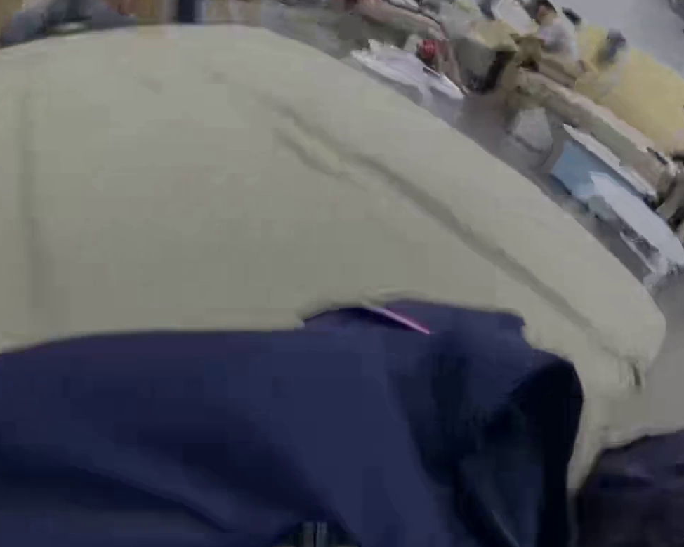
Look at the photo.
- What's the distance to point x=432, y=185 from the camera position?
- 39.5 cm from the camera.
- Point x=92, y=102 vs point x=277, y=228: is the first one farther from the camera? Answer yes or no.
- Yes.
- What's the distance to point x=151, y=68 from the camera position?
- The camera is 46.4 cm from point x=151, y=68.
- Which is nearer to us in this shot, point x=515, y=46 or point x=61, y=430?
- The closer one is point x=61, y=430.
- How far away from the viewer does point x=286, y=484 sit?
- Close to 10.3 cm.
- How far does point x=151, y=68 sit from point x=515, y=46?
- That's roughly 341.0 cm.
